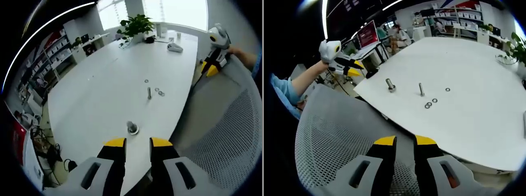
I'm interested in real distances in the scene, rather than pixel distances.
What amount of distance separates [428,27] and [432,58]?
393.7 centimetres

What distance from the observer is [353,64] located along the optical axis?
0.953 ft

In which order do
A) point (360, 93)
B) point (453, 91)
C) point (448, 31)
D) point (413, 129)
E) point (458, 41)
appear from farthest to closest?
1. point (448, 31)
2. point (458, 41)
3. point (360, 93)
4. point (453, 91)
5. point (413, 129)

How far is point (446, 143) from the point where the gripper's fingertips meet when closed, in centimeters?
14.9

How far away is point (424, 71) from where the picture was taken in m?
0.43

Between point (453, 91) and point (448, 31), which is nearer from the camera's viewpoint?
point (453, 91)

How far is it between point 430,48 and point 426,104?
623 millimetres

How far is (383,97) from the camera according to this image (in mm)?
406

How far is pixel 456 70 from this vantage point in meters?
0.36

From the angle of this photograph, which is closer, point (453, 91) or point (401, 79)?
point (453, 91)

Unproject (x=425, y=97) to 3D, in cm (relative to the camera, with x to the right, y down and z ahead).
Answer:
(9.6, -0.3, 32.4)

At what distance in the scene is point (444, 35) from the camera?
3095mm

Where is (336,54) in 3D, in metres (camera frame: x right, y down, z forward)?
(-0.232, -0.158, 0.221)

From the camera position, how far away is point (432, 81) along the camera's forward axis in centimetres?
36.9

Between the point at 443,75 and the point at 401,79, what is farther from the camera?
the point at 401,79

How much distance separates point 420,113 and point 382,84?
0.982ft

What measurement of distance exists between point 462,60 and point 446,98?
13.44 inches

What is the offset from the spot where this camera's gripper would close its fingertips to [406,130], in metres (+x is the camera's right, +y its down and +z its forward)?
(0.008, 0.049, 0.137)

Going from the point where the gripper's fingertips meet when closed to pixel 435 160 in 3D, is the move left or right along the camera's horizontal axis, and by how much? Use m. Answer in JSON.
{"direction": "right", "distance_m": 0.017}

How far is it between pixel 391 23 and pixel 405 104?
16.178ft

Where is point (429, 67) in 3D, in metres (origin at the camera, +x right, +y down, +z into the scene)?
(0.165, -0.170, 0.447)

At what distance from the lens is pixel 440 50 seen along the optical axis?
0.57 m

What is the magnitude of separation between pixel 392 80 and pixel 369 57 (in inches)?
85.17

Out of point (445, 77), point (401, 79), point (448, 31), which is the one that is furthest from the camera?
point (448, 31)

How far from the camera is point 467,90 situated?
0.27 metres

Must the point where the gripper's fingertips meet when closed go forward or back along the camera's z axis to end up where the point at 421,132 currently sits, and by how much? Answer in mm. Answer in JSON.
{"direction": "forward", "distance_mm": 110}

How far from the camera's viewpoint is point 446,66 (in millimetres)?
405
